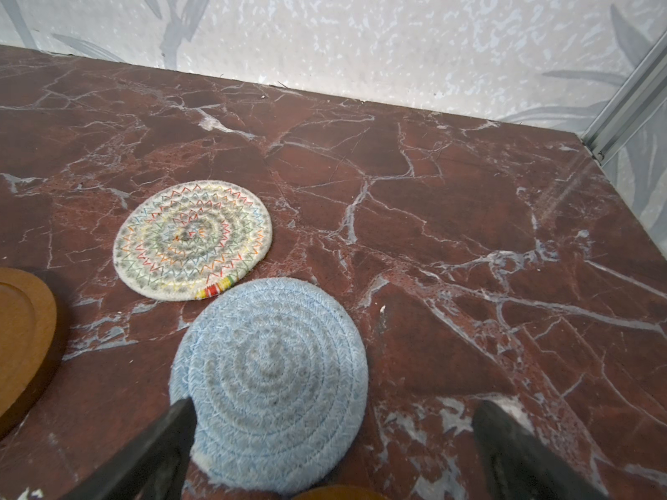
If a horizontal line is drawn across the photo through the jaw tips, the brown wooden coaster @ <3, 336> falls above it.
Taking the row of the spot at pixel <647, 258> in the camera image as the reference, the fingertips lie below it.
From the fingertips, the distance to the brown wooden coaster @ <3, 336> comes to 0.187 m.
